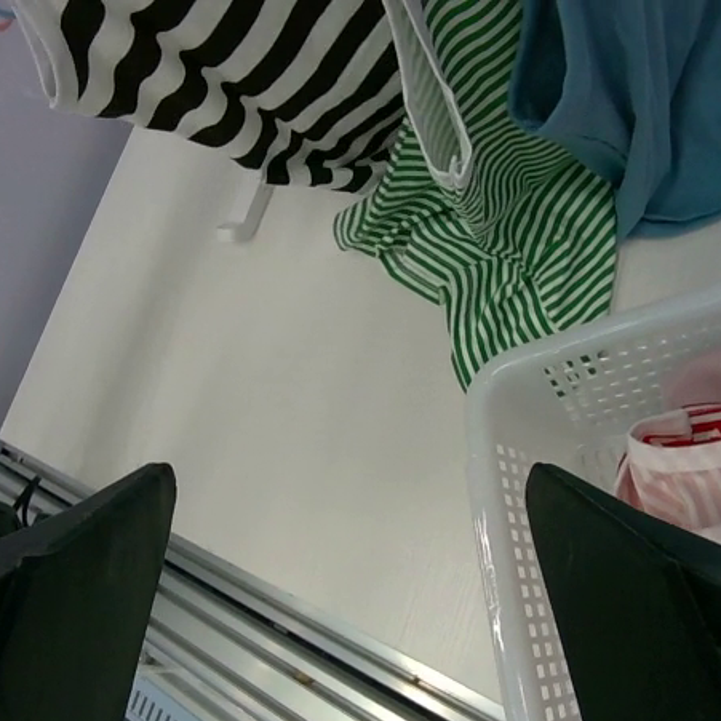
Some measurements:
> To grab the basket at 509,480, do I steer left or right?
Right
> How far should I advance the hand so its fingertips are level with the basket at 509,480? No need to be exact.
5 inches
